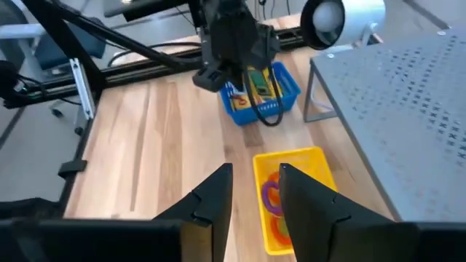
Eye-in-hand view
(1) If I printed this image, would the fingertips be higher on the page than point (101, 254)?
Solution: yes
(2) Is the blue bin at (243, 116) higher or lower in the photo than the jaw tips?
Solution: higher
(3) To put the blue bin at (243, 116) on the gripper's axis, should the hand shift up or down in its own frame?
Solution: down
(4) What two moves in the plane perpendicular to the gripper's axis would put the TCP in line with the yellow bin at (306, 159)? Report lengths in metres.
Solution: 0.112 to the right and 0.126 down
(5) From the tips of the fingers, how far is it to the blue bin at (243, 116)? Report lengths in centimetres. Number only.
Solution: 37.9
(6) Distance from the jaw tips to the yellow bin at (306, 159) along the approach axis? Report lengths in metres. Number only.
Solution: 0.261
